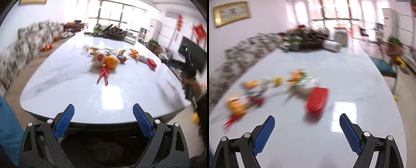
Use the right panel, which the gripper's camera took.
Of the two, the surface at (319, 110) and the surface at (288, 15), the farther is the surface at (288, 15).
The depth of the flat red packet seen at (317, 99) is 221 mm.
The estimated depth of the surface at (306, 95) from the camera is 277 mm.
The surface at (288, 18) sits 3267 mm from the camera.
Depth-wise, of the surface at (298, 136) and the surface at (281, 14), the nearer is the surface at (298, 136).
In this image, the depth of the surface at (315, 110) is roughly 197 mm.
Taking depth into account, the surface at (288, 18) and the flat red packet seen at (317, 99) are 4370 mm apart.
